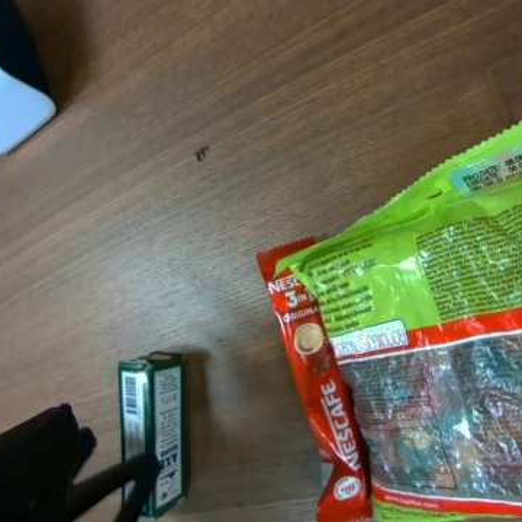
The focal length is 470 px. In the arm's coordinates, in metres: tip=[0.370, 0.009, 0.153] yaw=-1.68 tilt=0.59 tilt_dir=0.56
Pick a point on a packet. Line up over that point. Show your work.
Packet: at (344, 466)
Going straight down, the gripper lands at: (411, 345)
Offset right in the picture: about -0.039 m
Offset up in the picture: about -0.069 m
Picture right, in the arm's axes = (cos(yaw), sin(yaw)) = (cos(-1.68), sin(-1.68)) = (-0.109, -0.994)
Picture up, in the arm's axes = (-sin(yaw), cos(yaw)) = (0.994, -0.109)
Move = offset right * picture right + offset up * picture up = -0.039 * (-0.109, -0.994) + (-0.069) * (0.994, -0.109) = (-0.064, 0.046) m
Target = tip + move = (0.370, 0.009) + (-0.064, 0.046) = (0.306, 0.055) m
Length of the move = sqrt((-0.064)^2 + 0.046^2) = 0.079 m
Lined up to begin with (within 0.02 m)? 0.079 >= 0.02, so no
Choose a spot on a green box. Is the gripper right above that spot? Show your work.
Green box: at (151, 376)
Going straight down, the gripper lands at: (411, 345)
Offset right in the picture: about -0.155 m
Offset up in the picture: about -0.030 m
Picture right, in the arm's axes = (cos(yaw), sin(yaw)) = (cos(-1.68), sin(-1.68)) = (-0.109, -0.994)
Picture up, in the arm's axes = (-sin(yaw), cos(yaw)) = (0.994, -0.109)
Move = offset right * picture right + offset up * picture up = -0.155 * (-0.109, -0.994) + (-0.030) * (0.994, -0.109) = (-0.013, 0.157) m
Target = tip + move = (0.370, 0.009) + (-0.013, 0.157) = (0.357, 0.166) m
Length of the move = sqrt((-0.013)^2 + 0.157^2) = 0.158 m
Lined up (within 0.02 m)? 0.158 >= 0.02, so no
